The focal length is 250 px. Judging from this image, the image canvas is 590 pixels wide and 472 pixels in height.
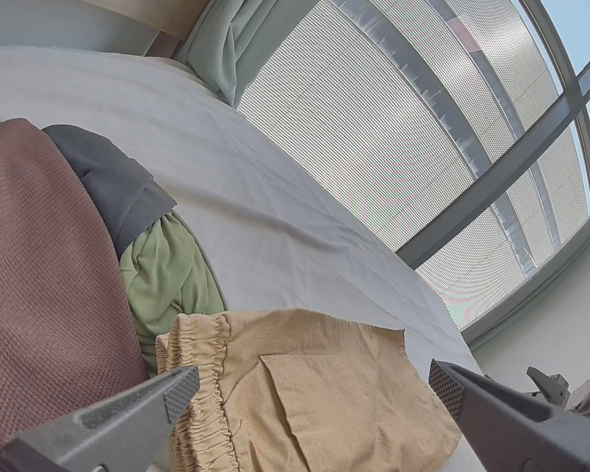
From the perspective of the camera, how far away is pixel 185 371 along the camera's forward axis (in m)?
0.081

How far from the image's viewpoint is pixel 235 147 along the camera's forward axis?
603 mm

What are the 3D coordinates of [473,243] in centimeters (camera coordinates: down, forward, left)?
(4.2, 132.0, -111.9)

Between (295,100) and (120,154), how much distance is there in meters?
0.974

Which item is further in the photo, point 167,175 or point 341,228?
point 341,228

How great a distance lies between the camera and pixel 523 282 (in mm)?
1428

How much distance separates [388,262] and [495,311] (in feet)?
4.448

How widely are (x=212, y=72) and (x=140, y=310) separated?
37.70 inches

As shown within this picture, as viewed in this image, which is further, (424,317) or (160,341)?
(424,317)

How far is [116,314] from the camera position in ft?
0.453

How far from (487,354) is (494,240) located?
94.8 cm

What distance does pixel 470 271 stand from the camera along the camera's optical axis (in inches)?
55.67

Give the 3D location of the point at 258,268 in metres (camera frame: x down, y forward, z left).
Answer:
(0.044, 0.328, 0.049)

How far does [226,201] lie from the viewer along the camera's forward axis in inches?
14.29

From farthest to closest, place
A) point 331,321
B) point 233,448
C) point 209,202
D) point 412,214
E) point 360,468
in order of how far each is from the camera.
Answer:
point 412,214 > point 209,202 > point 331,321 > point 360,468 > point 233,448

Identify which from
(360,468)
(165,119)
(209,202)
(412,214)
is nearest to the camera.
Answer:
(360,468)

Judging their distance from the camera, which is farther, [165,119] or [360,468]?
[165,119]

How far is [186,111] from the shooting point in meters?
0.536

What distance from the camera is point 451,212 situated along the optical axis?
129.5 cm

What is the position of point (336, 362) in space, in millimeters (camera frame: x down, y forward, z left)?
(145, 261, -46)

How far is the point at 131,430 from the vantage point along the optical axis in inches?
1.82

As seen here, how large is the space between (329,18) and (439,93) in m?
0.625

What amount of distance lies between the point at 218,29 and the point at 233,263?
2.943 feet
